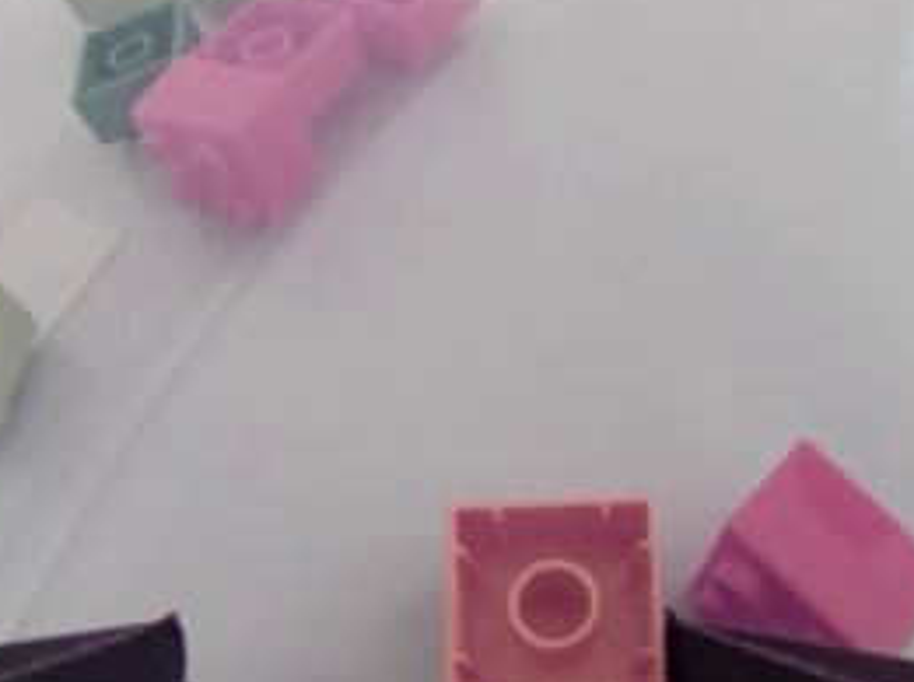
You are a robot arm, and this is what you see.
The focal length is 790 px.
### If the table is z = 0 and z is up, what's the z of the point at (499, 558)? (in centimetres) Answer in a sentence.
The point at (499, 558) is 1.9 cm above the table.

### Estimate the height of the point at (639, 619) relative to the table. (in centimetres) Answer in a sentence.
The point at (639, 619) is 1.9 cm above the table.

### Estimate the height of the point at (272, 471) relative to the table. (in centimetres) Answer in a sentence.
Measured up from the table, the point at (272, 471) is at 0.0 cm.

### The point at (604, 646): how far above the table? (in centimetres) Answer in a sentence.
Relative to the table, the height of the point at (604, 646) is 1.9 cm.

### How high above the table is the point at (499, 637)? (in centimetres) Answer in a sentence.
The point at (499, 637) is 1.9 cm above the table.

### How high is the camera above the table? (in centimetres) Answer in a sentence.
The lens's height over the table is 13.5 cm.

